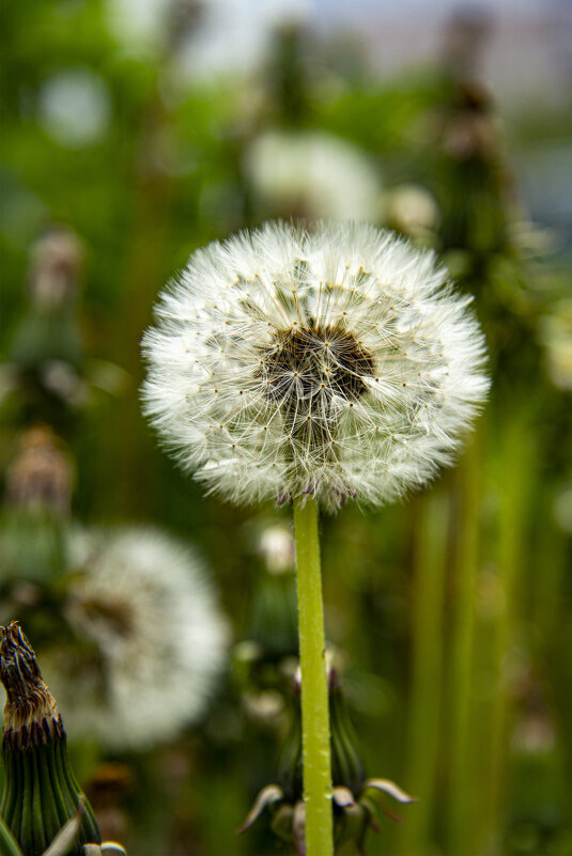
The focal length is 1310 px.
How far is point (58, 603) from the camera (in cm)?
23.2
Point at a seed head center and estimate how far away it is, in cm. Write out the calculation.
Position in the image: (314, 364)
Opposite edges: (260, 367), (372, 362)
Size in pixels = √((372 − 260)² + (367 − 362)²) = 112 px
True size ≈ 1.5 cm
Depth = focal length × true size / size in pixels = 1310 × 1.5 / 112 = 17.5 cm
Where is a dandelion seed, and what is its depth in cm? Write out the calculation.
Position in the image: (312, 364)
Opposite edges: (149, 364), (482, 364)
Size in pixels = 482 − 149 = 333 px
True size ≈ 4.4 cm
Depth = focal length × true size / size in pixels = 1310 × 4.4 / 333 = 17.3 cm
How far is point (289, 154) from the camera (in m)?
0.339
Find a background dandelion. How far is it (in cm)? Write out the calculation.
Position in the image: (136, 638)
Opposite edges: (134, 747), (140, 527)
Size in pixels = √((140 − 134)² + (747 − 527)²) = 220 px
True size ≈ 4.3 cm
Depth = focal length × true size / size in pixels = 1310 × 4.3 / 220 = 25.6 cm
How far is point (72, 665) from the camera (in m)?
0.239
